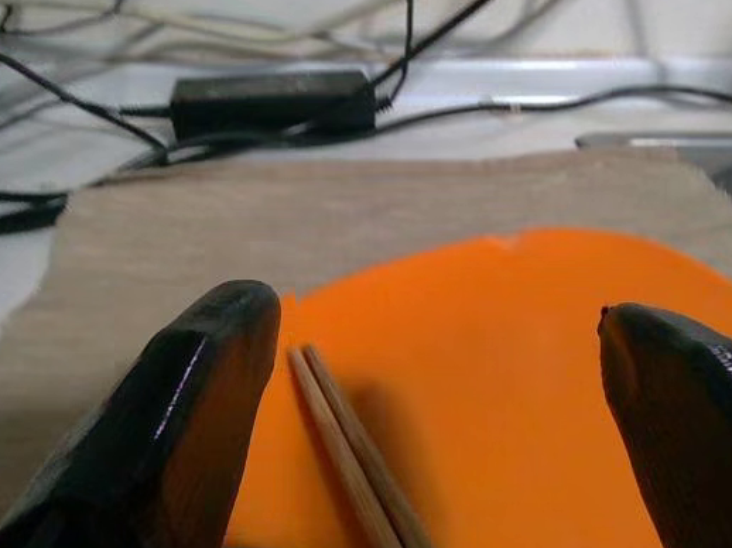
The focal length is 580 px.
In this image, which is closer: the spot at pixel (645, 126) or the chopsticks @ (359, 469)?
the chopsticks @ (359, 469)
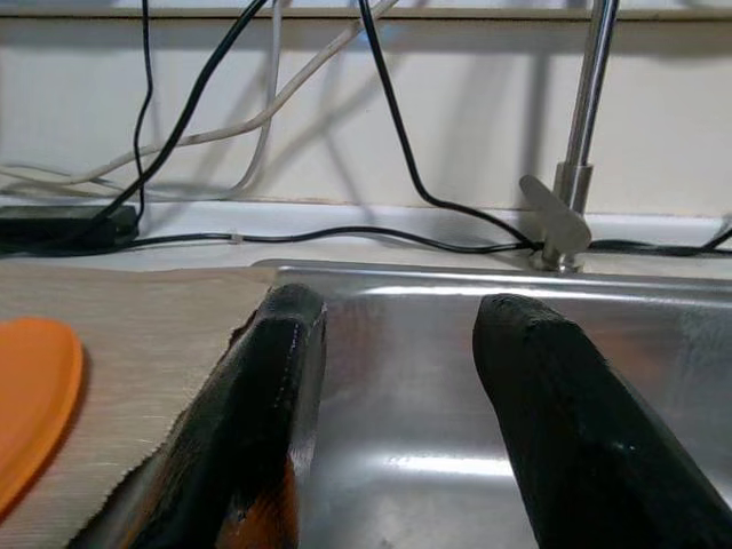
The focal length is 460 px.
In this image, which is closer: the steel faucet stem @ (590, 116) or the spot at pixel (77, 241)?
the steel faucet stem @ (590, 116)
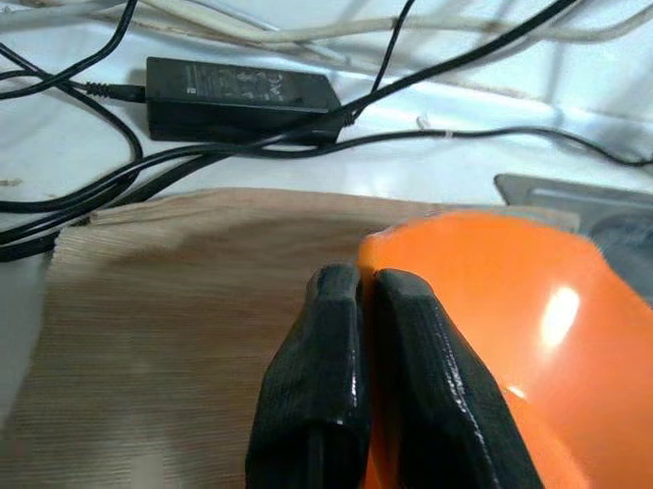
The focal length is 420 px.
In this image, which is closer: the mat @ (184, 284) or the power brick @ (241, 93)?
the mat
